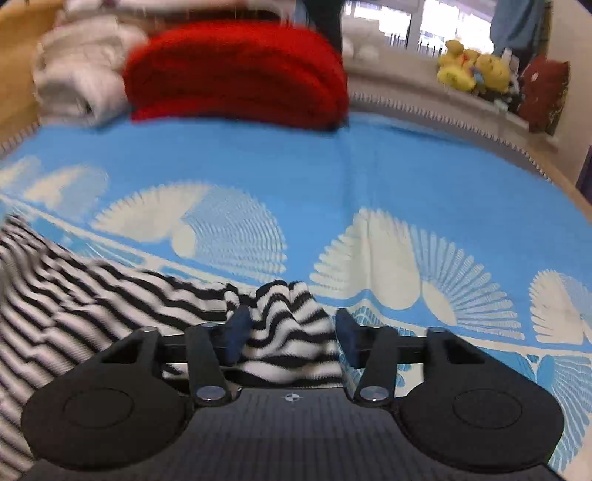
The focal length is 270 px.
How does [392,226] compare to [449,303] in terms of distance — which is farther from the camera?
[392,226]

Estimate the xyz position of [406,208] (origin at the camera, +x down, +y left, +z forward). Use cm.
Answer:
(-5.6, -16.5, 37.4)

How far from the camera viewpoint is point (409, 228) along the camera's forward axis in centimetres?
33.9

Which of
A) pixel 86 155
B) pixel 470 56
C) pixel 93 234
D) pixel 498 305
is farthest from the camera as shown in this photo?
pixel 470 56

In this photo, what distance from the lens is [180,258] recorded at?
0.920 feet

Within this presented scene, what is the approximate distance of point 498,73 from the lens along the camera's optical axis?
2.395 ft

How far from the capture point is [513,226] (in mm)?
376

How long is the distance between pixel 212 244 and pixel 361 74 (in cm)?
93.9

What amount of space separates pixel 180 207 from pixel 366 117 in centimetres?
58.6

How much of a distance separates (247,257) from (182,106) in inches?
21.32

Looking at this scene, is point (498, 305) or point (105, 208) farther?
point (105, 208)

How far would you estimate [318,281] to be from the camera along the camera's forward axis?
0.266 m

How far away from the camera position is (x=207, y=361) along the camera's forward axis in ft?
0.235

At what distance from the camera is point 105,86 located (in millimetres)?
564

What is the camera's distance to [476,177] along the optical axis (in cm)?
50.5

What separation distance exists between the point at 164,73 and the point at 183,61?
0.069 meters

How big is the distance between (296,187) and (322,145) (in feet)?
0.597

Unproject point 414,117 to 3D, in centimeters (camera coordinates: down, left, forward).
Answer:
(-43.2, -40.8, 79.3)

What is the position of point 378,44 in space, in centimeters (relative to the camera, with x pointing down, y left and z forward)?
(-81.2, -34.8, 85.4)

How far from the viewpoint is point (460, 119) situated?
0.869 m

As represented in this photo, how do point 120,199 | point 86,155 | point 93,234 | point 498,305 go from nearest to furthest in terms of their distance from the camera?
1. point 498,305
2. point 93,234
3. point 120,199
4. point 86,155

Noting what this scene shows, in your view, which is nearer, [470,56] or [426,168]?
[426,168]

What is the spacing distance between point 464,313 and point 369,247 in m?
0.129
